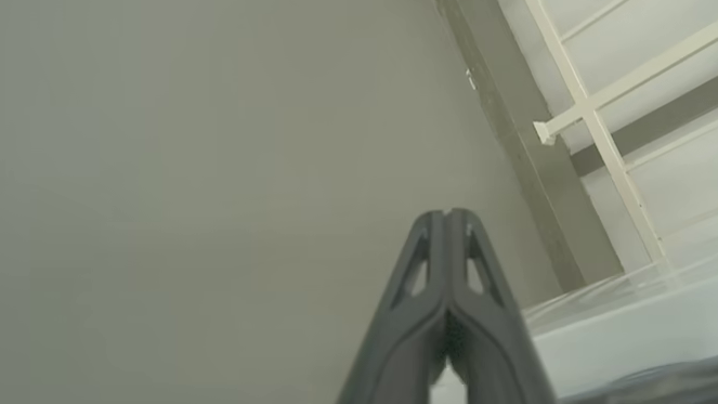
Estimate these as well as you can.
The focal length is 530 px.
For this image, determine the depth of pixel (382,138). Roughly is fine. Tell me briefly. Pixel (382,138) is at a depth of 0.95m.
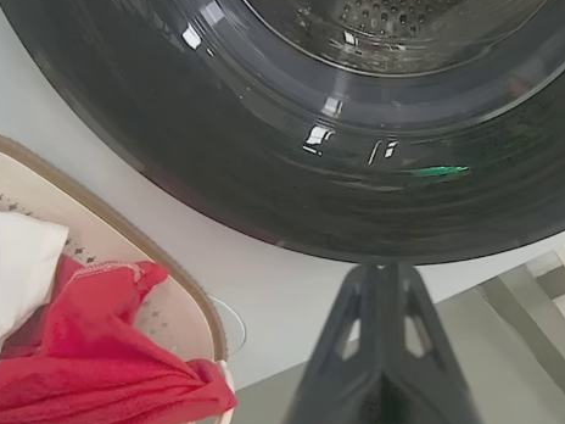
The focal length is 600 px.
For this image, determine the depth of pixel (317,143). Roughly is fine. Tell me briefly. Pixel (317,143) is at a depth of 0.46m.
